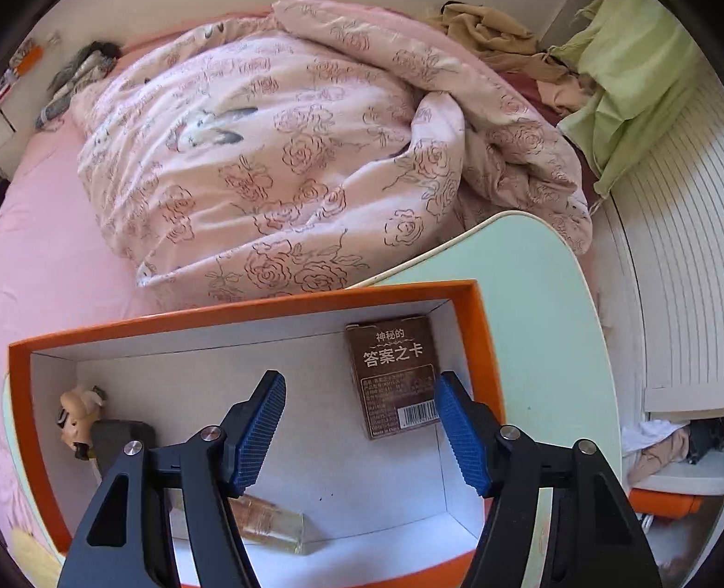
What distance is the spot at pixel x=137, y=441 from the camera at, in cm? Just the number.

5.9

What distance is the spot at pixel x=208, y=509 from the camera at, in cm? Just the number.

4.3

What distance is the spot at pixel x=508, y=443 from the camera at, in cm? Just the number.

6.7

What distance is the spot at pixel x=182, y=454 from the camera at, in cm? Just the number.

5.9

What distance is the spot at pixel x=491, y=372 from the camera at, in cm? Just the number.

9.4

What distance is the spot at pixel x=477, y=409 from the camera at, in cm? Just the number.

8.5

